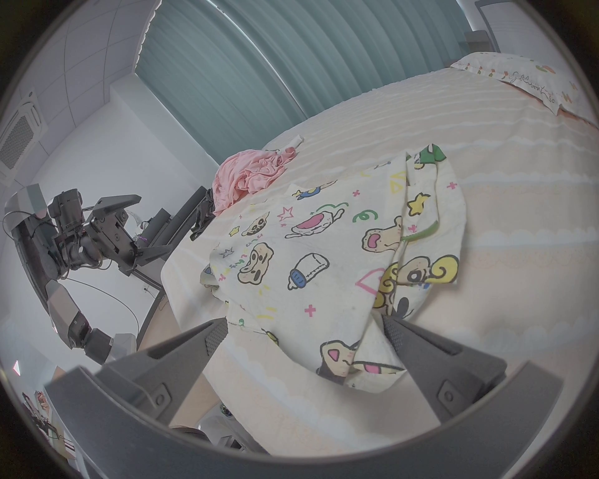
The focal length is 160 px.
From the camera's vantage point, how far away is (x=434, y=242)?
8.8 centimetres

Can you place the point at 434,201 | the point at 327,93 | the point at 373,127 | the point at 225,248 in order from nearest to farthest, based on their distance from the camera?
1. the point at 434,201
2. the point at 225,248
3. the point at 373,127
4. the point at 327,93

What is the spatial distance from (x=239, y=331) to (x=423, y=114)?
0.505 metres

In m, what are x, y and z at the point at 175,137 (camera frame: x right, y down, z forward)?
(-1.795, -1.495, 1.729)

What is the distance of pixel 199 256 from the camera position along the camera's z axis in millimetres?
432

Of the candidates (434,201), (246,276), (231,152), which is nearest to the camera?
(434,201)

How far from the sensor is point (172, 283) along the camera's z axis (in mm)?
456

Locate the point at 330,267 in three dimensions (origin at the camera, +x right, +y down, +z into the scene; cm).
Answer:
(2.2, 1.9, 11.3)

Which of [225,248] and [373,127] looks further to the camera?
[373,127]

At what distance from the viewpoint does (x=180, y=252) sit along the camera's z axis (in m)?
0.661

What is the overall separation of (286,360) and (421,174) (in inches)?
7.62

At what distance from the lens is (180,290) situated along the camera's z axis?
36.7 centimetres

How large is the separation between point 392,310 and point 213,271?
19.3 cm

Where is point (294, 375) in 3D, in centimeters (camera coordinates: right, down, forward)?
(-0.4, 10.8, 10.5)

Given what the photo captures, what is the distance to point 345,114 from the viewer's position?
0.554 m

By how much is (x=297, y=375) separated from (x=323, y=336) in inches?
2.34

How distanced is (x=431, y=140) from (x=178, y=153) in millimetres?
2757

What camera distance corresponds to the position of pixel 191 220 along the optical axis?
2.029 m

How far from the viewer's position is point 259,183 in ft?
1.527

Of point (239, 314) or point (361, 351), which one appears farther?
point (239, 314)

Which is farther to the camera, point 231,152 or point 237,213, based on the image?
point 231,152

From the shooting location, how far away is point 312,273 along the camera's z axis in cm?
11.7

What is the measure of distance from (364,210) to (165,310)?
100.65 inches
